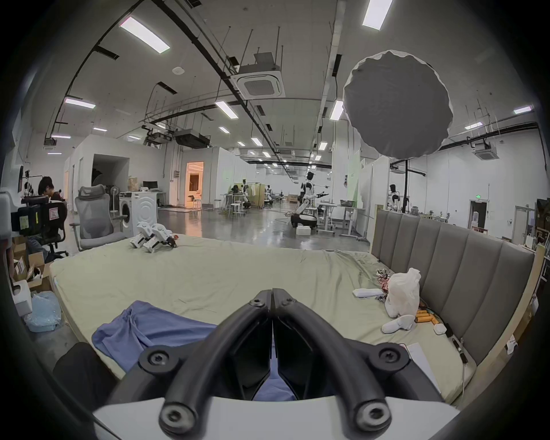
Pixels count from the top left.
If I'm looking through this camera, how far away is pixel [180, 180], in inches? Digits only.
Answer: 292.6
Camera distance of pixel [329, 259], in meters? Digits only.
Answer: 1.015
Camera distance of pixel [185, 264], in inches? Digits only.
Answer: 30.9
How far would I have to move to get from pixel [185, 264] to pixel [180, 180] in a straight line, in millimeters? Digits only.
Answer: 8325
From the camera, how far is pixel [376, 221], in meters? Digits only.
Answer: 1.061
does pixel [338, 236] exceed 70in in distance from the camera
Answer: Yes
